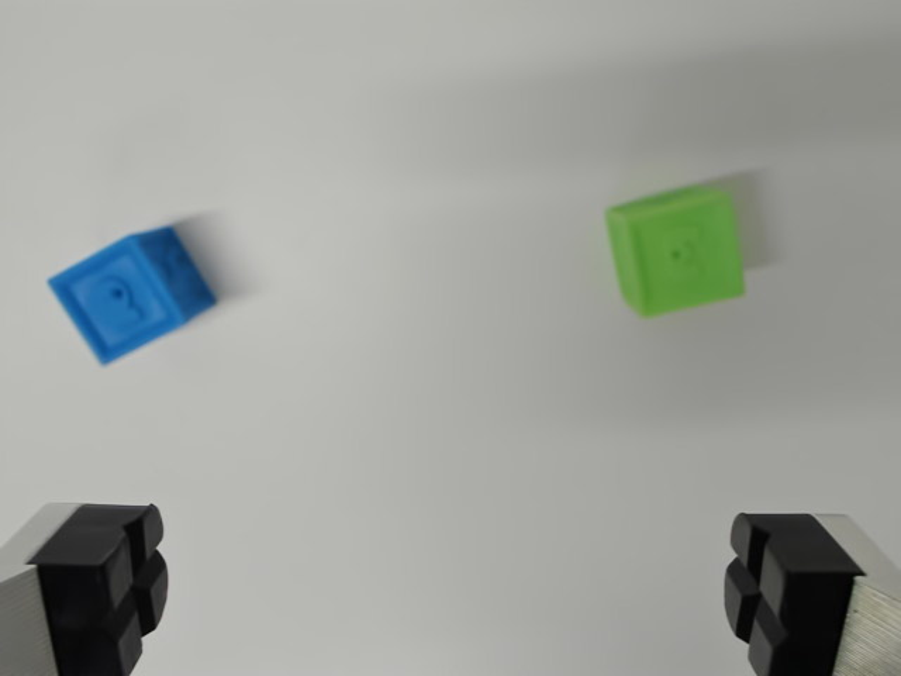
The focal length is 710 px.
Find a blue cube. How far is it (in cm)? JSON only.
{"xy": [131, 293], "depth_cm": 38.3}
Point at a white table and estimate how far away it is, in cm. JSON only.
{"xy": [423, 423], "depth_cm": 44.9}
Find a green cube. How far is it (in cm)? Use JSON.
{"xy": [676, 251], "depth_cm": 37.0}
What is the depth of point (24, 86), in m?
0.407
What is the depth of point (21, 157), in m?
0.417
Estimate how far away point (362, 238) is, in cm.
42.2
